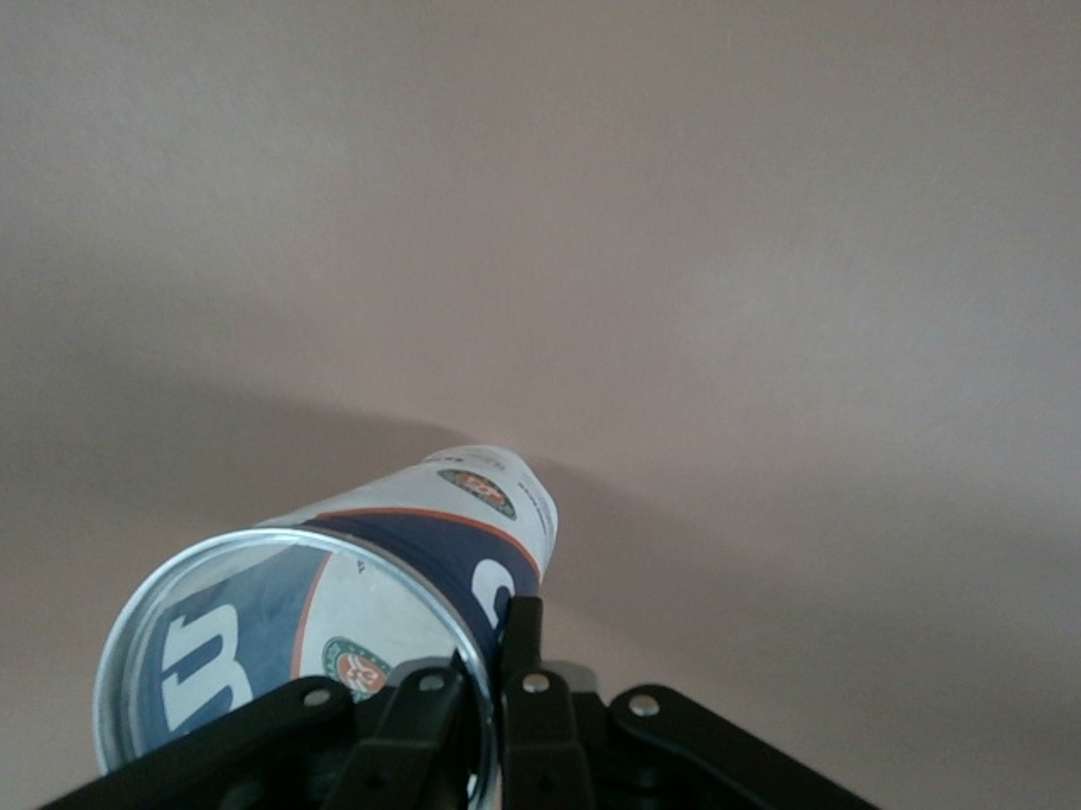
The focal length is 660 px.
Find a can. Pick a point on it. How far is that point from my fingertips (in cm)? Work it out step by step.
Where the fingertips would meet: pixel (504, 659), depth ≈ 16.4 cm
Can: pixel (392, 574), depth ≈ 13.6 cm
Ahead = object depth − fingertip depth = 13.6 − 16.4 = -2.8 cm
Right of the fingertips ≈ -2.1 cm
Down from the fingertips ≈ -2.9 cm
Straight-line distance = √(ahead² + right² + down²) = √((-2.8)² + (-2.1)² + (-2.9)²) = 4.5 cm
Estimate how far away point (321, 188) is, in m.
0.338
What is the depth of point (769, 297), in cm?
35.3
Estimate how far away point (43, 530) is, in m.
0.362
